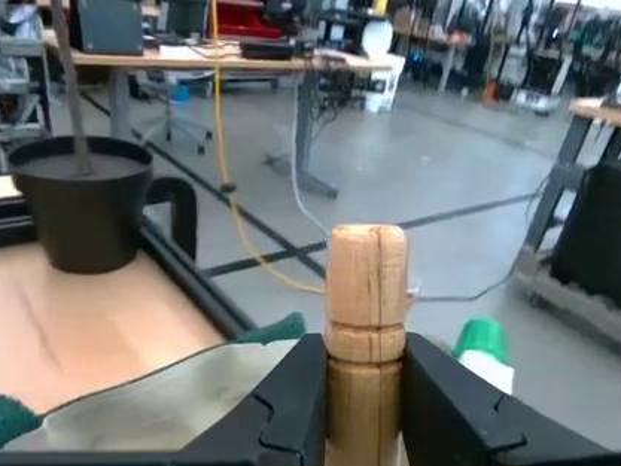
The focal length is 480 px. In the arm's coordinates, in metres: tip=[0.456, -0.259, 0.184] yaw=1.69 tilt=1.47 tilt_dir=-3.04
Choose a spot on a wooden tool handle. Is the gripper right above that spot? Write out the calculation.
Wooden tool handle: pixel (367, 319)
Spot straight below the gripper: (356, 351)
Gap right in the picture: about -0.001 m
Gap up in the picture: about -0.009 m (as if seen from straight overhead; perspective puts the point's pixel above the landing spot)
Picture right, in the arm's axes = (cos(yaw), sin(yaw)) = (cos(1.69), sin(1.69)) = (-0.119, 0.993)
Picture up, in the arm's axes = (-sin(yaw), cos(yaw)) = (-0.993, -0.119)
Move = gap right * picture right + gap up * picture up = -0.001 * (-0.119, 0.993) + (-0.009) * (-0.993, -0.119) = (0.009, 0.000) m
Goal = tip + move = (0.456, -0.259) + (0.009, 0.000) = (0.465, -0.259) m
Length of the move = sqrt(0.009^2 + 0.000^2) = 0.009 m
Lined up (within 0.02 m)? 0.009 < 0.02, so yes
